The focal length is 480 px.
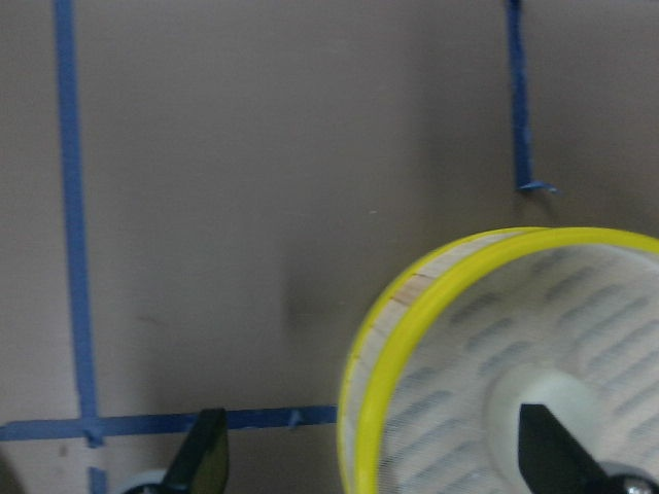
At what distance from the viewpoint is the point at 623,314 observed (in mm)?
247

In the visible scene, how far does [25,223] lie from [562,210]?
294mm

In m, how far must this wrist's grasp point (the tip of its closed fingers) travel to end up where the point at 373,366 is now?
0.051

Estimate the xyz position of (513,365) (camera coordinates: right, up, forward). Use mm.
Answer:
(92, -59, 242)

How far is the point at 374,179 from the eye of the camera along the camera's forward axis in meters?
0.265

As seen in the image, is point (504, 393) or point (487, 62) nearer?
point (504, 393)

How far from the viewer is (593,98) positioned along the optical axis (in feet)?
0.916

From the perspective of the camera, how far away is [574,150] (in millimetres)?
277

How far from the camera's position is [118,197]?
0.251m

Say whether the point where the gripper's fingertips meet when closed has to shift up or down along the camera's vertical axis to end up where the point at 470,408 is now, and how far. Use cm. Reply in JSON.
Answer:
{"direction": "down", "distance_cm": 2.2}

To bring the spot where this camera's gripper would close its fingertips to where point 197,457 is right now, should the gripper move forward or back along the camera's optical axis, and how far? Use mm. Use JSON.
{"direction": "back", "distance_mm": 41}

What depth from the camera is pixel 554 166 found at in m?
0.276

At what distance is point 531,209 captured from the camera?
0.274 meters

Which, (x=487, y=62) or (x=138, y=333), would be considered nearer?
(x=138, y=333)

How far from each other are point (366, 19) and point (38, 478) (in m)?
0.301

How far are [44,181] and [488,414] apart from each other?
0.257m

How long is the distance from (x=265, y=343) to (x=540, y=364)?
143mm

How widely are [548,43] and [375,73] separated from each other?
0.104m

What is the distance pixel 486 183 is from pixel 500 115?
0.131 ft

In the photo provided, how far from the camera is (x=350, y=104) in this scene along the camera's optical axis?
0.866ft

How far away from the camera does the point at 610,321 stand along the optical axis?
24.7 cm

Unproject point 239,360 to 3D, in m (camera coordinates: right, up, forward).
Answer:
(-0.050, -0.060, 0.257)

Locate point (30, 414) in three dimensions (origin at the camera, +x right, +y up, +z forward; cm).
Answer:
(-15.6, -8.6, 24.6)

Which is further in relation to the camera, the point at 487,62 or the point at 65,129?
the point at 487,62

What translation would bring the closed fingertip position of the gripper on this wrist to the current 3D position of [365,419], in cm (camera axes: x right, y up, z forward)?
(0.1, -1.5, 4.2)
